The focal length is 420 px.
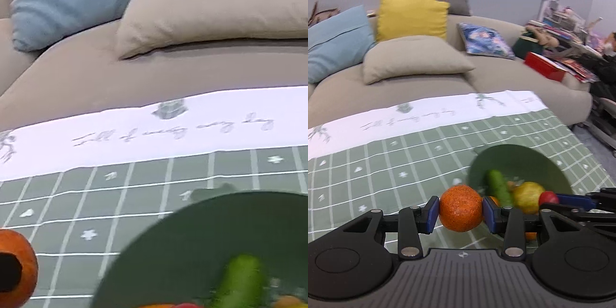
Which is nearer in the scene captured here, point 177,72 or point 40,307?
point 40,307

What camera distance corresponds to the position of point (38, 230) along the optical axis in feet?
1.454

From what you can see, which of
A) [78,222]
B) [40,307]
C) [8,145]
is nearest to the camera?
[40,307]

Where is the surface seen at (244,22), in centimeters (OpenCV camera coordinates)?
(15.1, -23.3, 69.6)

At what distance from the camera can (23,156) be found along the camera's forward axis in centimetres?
59.7

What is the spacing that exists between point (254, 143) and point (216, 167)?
0.060 metres

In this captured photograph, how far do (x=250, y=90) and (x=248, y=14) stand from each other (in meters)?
0.185

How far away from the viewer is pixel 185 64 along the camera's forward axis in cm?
70.7

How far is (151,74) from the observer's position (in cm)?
70.9

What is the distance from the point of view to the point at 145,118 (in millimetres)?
595

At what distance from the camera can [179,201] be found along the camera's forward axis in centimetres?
42.6

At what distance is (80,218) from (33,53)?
78.1cm

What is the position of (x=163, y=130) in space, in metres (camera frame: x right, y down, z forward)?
(0.012, -0.030, 0.555)

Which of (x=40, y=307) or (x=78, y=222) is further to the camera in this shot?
(x=78, y=222)

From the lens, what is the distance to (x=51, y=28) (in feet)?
3.485

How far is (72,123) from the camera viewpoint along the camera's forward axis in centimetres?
64.3

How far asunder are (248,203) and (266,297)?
2.88 inches

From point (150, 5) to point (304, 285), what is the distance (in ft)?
2.135

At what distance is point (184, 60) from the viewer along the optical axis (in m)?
0.717

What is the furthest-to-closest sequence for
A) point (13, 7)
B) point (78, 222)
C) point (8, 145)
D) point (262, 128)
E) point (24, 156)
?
point (13, 7), point (8, 145), point (24, 156), point (262, 128), point (78, 222)

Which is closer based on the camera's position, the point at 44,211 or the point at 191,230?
the point at 191,230

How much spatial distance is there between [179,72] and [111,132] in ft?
0.573

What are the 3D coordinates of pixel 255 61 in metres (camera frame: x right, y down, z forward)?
(0.162, -0.155, 0.664)
